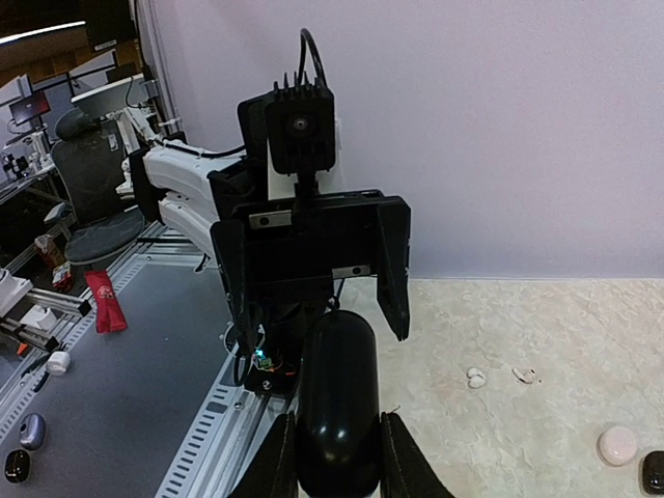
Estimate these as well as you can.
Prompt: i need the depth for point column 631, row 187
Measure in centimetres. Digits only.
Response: 44.4

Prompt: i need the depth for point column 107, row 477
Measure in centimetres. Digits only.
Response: 31.9

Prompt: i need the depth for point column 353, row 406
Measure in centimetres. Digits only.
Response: 8.5

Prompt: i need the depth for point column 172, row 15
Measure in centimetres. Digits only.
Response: 46.5

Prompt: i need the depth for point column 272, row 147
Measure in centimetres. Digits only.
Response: 18.2

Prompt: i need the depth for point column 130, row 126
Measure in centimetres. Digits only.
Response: 104.2

